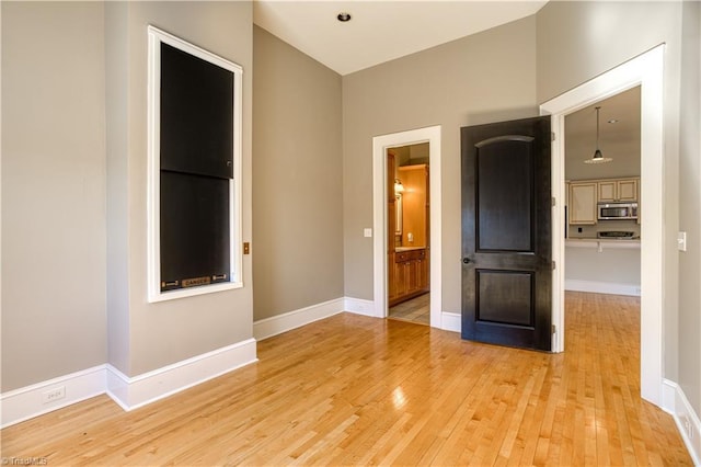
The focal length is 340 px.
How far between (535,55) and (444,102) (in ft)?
3.29

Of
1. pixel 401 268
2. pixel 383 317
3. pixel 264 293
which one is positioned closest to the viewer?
pixel 264 293

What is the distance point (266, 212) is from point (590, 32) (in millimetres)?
3374

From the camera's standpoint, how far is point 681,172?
6.91ft

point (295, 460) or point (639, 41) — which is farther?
point (639, 41)

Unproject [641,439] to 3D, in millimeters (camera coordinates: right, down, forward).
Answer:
(1710, 1207, 1972)

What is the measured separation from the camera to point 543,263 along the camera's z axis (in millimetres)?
3270

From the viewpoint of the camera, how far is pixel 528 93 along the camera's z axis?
3510 millimetres

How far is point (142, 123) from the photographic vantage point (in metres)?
2.35

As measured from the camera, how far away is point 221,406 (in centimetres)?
235

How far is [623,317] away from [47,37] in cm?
671

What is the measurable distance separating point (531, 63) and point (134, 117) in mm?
3704

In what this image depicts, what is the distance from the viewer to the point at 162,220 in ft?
8.11

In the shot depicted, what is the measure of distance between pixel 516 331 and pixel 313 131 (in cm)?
333

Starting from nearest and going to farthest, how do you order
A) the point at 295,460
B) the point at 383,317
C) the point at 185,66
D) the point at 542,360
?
the point at 295,460 < the point at 185,66 < the point at 542,360 < the point at 383,317

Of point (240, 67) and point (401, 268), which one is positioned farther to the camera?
point (401, 268)

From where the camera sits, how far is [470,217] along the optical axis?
363 cm

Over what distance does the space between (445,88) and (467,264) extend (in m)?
2.12

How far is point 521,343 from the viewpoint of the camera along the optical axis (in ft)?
11.1

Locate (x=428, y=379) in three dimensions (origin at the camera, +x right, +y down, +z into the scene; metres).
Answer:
(0.64, 1.20, 2.75)

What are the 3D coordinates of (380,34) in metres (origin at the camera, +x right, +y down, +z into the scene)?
(0.34, -2.26, 3.82)

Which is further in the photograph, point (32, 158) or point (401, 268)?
point (401, 268)

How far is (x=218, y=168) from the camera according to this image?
2.79 metres
